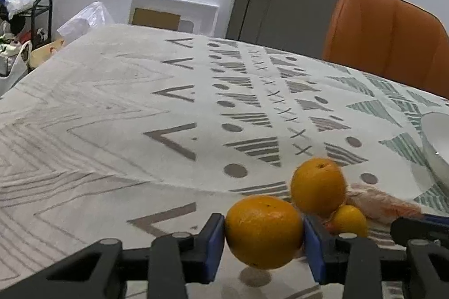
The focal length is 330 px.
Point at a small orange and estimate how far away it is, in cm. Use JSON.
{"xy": [263, 227], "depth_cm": 13.4}
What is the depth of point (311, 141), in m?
0.304
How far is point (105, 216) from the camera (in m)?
0.178
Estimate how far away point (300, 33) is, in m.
1.715
